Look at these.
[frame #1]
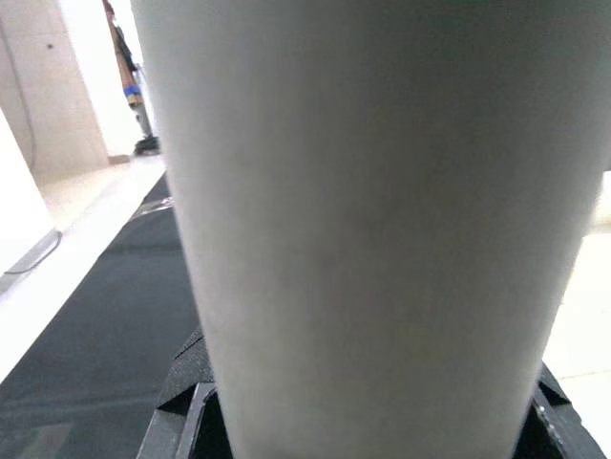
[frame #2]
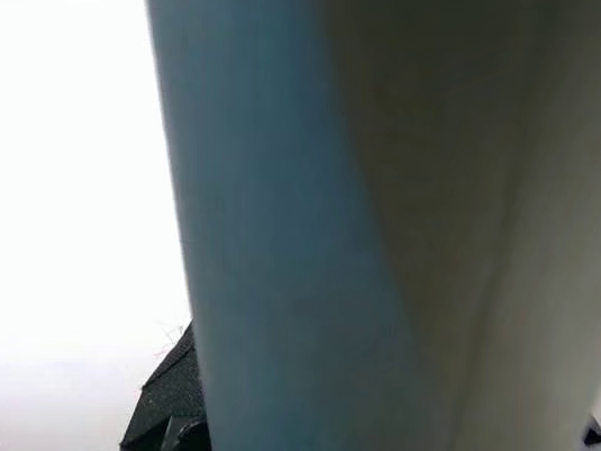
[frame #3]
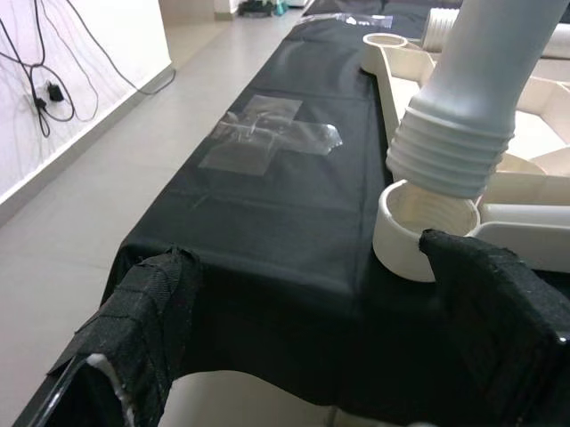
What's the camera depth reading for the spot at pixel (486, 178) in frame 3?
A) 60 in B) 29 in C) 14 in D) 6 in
D

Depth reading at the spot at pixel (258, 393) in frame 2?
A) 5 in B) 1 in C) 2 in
C

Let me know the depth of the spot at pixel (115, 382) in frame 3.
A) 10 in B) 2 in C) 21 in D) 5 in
B

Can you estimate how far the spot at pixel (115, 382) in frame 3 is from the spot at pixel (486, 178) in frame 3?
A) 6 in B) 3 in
A

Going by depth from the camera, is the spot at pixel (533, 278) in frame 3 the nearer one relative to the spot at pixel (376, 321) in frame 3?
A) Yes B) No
A

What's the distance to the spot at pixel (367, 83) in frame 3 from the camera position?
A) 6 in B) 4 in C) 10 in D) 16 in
D

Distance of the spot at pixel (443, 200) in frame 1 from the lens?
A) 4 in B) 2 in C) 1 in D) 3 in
B

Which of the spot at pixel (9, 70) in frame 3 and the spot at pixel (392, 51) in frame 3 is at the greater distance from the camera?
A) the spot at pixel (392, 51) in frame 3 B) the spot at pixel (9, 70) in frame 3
B

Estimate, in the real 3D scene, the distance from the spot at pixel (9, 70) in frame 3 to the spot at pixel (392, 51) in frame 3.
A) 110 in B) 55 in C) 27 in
B

